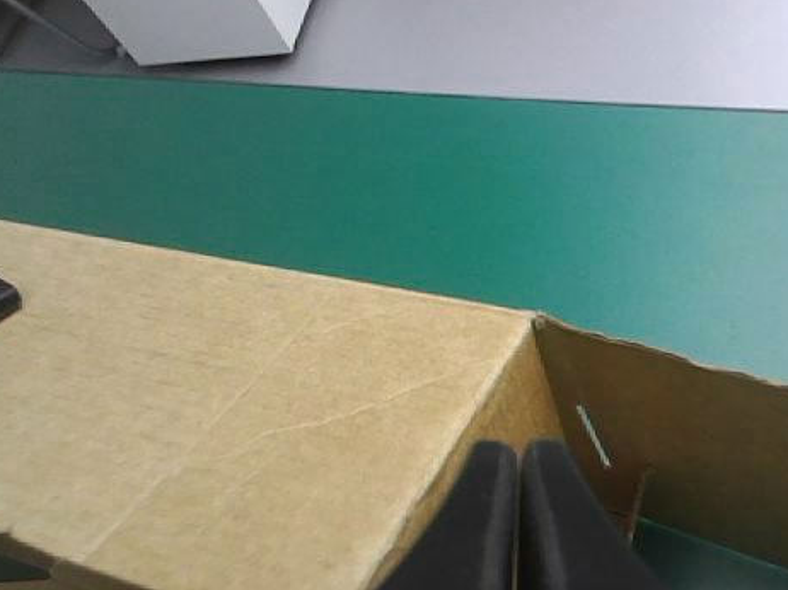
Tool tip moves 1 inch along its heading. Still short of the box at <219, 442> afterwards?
yes
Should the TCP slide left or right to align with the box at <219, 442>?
left
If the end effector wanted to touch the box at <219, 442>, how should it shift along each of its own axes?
6.9 cm to the left / 3.3 cm down / 6.9 cm forward
